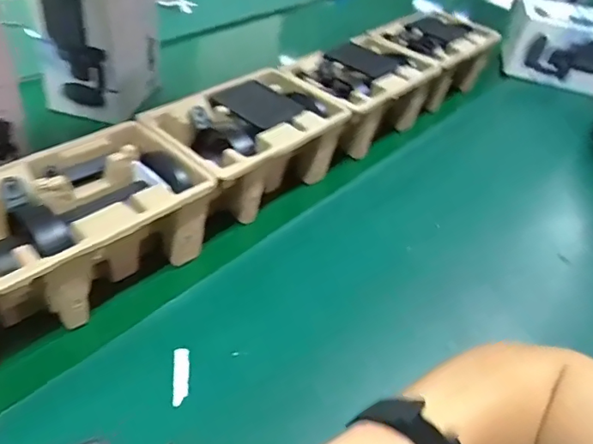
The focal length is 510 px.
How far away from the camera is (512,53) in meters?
1.086

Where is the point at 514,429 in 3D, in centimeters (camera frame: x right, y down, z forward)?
(13.5, 12.9, 32.2)

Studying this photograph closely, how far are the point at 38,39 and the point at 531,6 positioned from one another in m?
0.923

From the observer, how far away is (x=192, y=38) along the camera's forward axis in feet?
7.932

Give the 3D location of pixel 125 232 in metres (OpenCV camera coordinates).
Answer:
(-0.151, 0.009, 0.440)

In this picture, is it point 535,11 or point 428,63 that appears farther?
point 535,11

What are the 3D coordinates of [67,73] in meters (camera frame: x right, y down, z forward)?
(-0.322, -0.209, 0.695)

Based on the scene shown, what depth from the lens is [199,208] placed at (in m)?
0.513

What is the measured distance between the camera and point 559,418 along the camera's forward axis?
30.8 cm

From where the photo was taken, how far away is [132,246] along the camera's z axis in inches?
20.11

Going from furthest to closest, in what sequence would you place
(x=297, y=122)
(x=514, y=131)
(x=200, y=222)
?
1. (x=514, y=131)
2. (x=297, y=122)
3. (x=200, y=222)

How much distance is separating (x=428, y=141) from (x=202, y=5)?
5.513ft

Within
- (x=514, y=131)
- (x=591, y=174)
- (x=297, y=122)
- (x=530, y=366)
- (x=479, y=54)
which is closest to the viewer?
(x=530, y=366)

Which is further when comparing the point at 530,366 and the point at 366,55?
the point at 366,55

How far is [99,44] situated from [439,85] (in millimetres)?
545

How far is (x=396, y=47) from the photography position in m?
0.829

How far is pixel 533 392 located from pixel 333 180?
48.0 cm

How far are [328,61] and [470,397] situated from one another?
530 millimetres

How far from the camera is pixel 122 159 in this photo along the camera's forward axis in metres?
0.519

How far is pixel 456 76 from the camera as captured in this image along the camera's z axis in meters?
0.961

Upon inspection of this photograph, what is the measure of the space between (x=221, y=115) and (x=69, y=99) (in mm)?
266

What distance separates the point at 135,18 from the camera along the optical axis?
72.2 cm

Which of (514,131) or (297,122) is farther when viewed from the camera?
(514,131)
